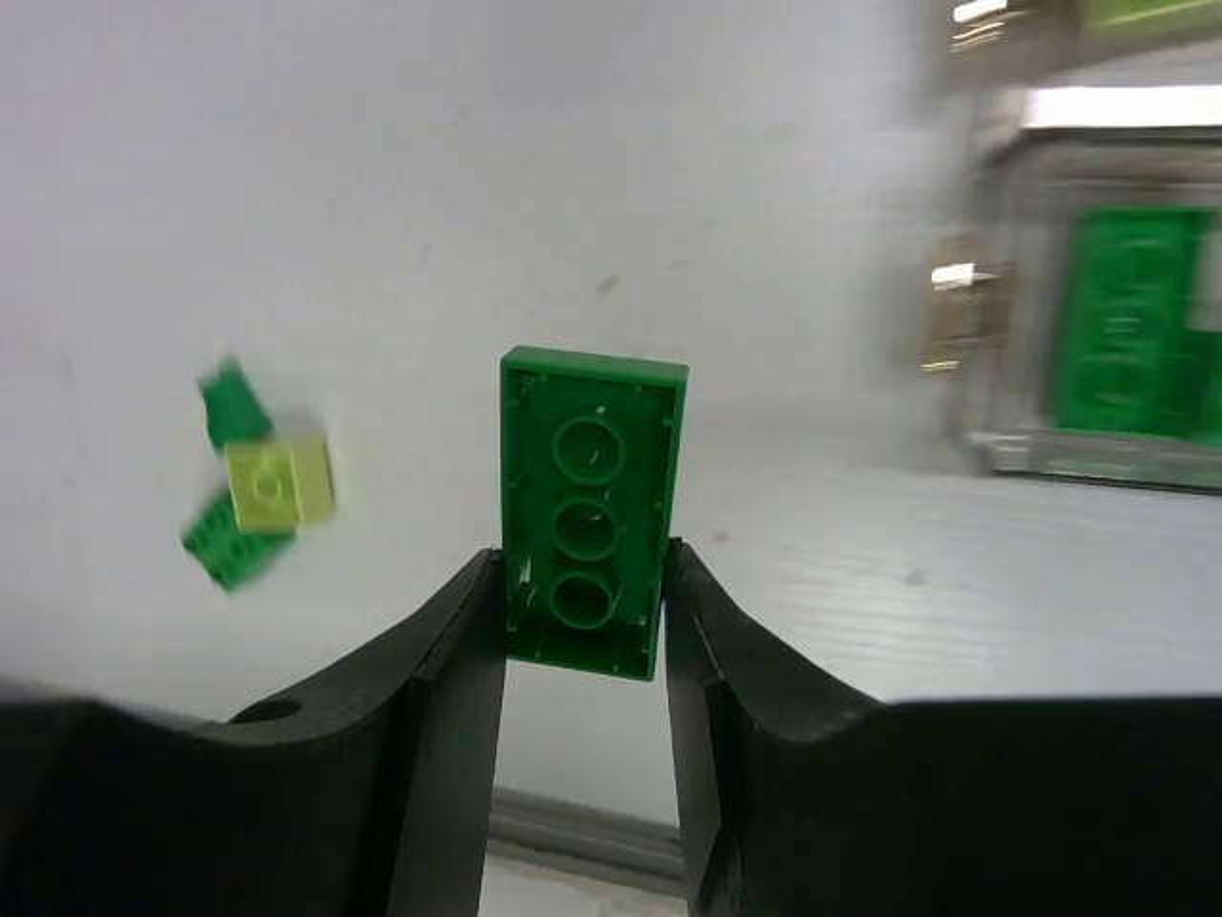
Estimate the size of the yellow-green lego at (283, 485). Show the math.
Actual span: about 3.7 cm
Edges: (232, 489), (331, 482)
Span in the image = sqrt((331 - 232)^2 + (489 - 482)^2) = 99 px
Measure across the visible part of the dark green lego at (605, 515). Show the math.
Actual span: about 3.0 cm
Edges: (503, 504), (668, 522)
Span in the image = sqrt((668 - 503)^2 + (522 - 504)^2) = 166 px
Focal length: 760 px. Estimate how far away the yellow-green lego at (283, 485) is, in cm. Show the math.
Depth = focal length * actual span / span in the image = 760 * 3.7 / 99 = 28.4 cm
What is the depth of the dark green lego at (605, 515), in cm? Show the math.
Depth = focal length * actual span / span in the image = 760 * 3.0 / 166 = 13.7 cm
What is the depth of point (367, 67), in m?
0.264
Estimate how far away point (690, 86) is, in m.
0.238
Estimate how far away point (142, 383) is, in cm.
31.9
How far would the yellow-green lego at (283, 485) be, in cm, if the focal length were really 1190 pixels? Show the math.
Depth = focal length * actual span / span in the image = 1190 * 3.7 / 99 = 44.5 cm
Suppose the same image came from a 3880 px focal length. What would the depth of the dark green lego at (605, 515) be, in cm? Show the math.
Depth = focal length * actual span / span in the image = 3880 * 3.0 / 166 = 70.1 cm
